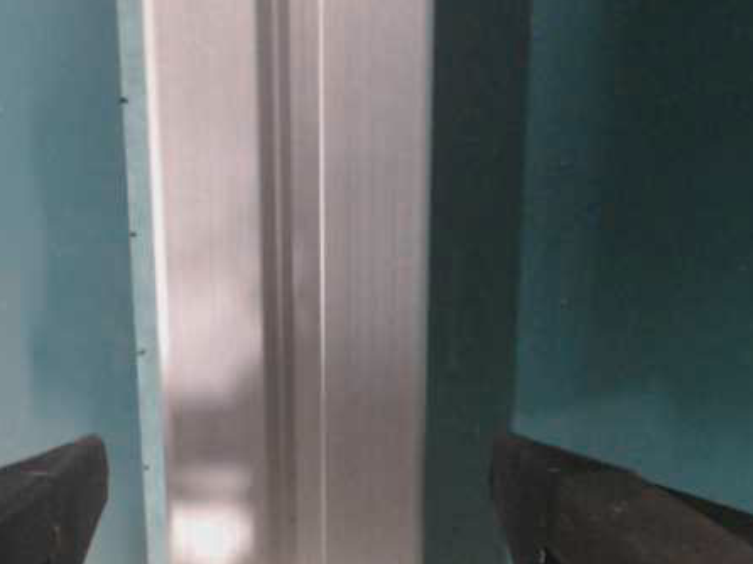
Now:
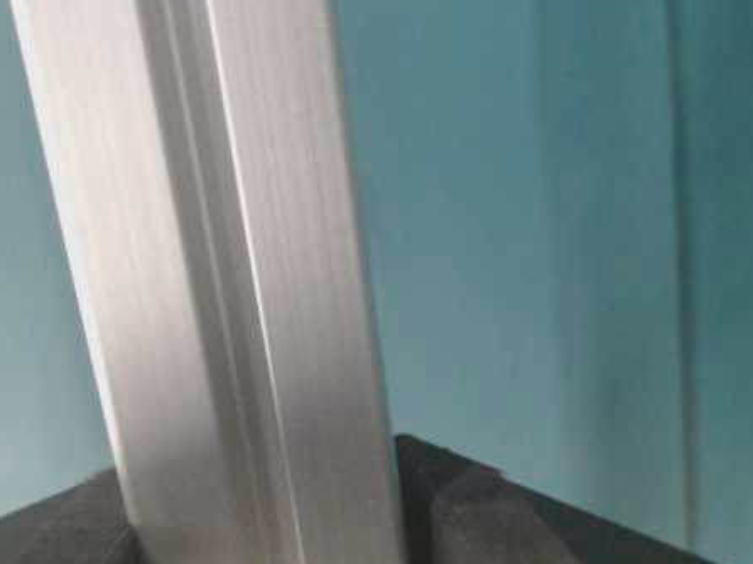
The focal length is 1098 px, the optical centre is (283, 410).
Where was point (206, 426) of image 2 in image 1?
moved
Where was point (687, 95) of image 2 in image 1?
out of view
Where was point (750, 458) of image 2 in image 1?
out of view
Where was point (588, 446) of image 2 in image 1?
out of view
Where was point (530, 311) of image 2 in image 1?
out of view
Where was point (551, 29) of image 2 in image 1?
out of view
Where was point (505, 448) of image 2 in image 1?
out of view
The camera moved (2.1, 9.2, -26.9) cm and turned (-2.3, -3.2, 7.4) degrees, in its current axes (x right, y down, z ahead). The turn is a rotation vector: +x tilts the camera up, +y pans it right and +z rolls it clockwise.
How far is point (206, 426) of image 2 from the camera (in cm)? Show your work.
Same point in image 1: it moved, so can't triangulate
Depth ≈ 11.8 cm
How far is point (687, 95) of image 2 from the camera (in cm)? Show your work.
Same point in image 1: out of view, so can't triangulate
Depth ≈ 43.0 cm
